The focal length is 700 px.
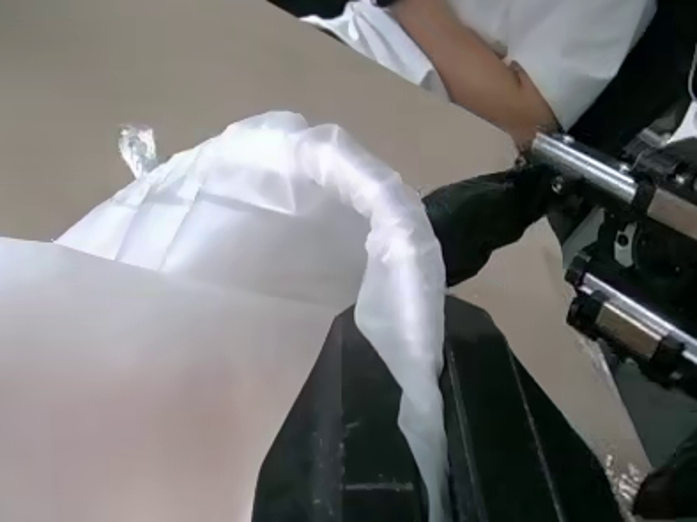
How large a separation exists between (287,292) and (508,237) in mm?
73

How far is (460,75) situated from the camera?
888 mm

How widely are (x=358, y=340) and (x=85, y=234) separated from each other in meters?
0.091

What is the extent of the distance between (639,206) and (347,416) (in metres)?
0.121

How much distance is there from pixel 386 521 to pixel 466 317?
0.027 m

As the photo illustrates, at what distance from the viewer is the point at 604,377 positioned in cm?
32.8

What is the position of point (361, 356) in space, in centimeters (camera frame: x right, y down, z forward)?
(0.1, 1.0, 7.6)

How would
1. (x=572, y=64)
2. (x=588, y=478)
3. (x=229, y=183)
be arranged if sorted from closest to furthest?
(x=588, y=478), (x=229, y=183), (x=572, y=64)

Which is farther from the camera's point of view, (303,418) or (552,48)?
(552,48)

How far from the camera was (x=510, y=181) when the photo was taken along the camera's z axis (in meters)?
0.174

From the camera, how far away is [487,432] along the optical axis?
67mm

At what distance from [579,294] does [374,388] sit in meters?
0.123

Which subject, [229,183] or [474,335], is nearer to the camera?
[474,335]

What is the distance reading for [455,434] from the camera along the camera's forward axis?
68mm

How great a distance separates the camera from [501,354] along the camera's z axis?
7.5cm

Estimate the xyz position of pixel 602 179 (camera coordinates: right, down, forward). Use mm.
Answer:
(61, -20, 170)

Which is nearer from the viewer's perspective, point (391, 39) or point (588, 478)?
point (588, 478)

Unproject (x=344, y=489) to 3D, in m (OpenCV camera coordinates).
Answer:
(0.000, 0.021, 0.063)

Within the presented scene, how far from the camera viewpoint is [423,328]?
7.7cm

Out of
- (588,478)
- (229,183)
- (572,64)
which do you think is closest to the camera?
(588,478)

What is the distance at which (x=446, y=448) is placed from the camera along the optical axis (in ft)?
0.226

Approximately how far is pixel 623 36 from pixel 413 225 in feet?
2.953

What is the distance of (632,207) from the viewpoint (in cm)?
16.7
